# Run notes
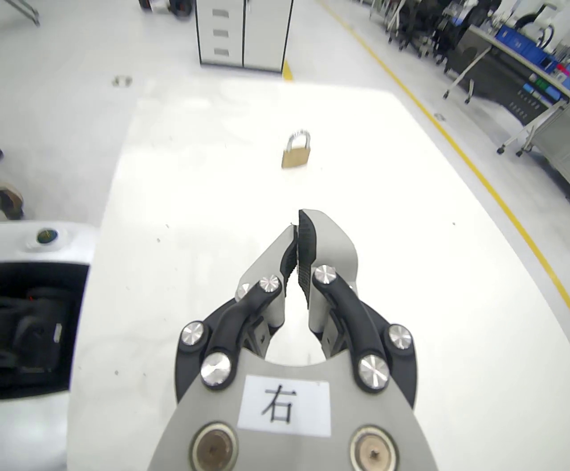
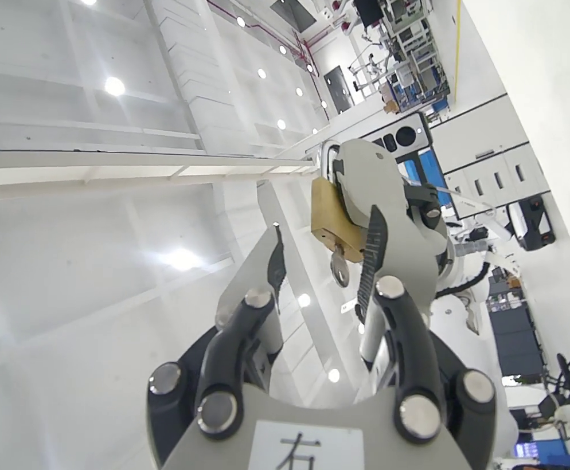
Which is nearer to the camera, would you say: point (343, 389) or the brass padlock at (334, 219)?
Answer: the brass padlock at (334, 219)
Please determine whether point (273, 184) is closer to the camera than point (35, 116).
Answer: no
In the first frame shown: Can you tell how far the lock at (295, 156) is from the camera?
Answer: 33 cm
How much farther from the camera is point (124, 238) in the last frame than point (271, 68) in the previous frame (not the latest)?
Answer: 108 cm
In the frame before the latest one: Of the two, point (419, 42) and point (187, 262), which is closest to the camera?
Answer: point (187, 262)
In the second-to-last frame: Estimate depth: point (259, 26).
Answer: 167 cm
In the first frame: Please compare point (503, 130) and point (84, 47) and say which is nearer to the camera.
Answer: point (84, 47)
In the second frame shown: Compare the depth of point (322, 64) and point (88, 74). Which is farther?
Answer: point (322, 64)
